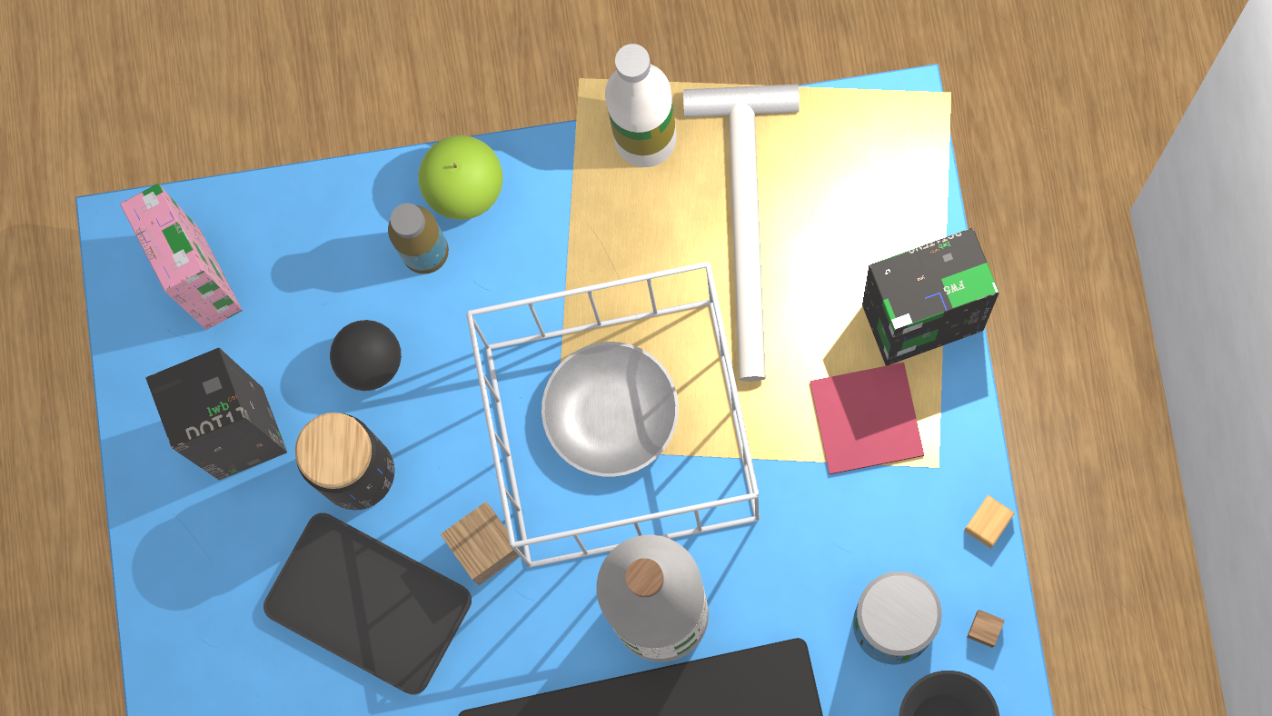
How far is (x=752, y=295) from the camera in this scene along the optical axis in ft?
7.393

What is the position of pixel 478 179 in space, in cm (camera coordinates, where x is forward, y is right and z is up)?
(224.7, -14.7, 16.7)

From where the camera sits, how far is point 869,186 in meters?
2.294

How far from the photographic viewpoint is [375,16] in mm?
3161

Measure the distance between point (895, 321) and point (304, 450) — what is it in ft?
1.754

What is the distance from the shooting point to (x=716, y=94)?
7.526ft

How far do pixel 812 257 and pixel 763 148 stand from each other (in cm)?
11.8

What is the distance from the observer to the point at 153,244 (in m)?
2.149

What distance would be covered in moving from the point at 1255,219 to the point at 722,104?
21.93 inches

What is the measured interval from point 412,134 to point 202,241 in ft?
2.878

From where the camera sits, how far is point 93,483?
10.024 feet

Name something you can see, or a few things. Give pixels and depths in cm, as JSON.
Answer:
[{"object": "box", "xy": [216, 414], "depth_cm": 209.2}, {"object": "block", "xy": [985, 628], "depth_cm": 218.0}]

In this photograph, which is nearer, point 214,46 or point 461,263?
point 461,263

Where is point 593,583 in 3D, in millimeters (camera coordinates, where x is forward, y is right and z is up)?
(2233, -39, -210)

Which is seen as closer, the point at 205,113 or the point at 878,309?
the point at 878,309

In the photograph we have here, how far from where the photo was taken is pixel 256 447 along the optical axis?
7.239 feet

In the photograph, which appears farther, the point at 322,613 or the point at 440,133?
the point at 440,133

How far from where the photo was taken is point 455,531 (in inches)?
86.53
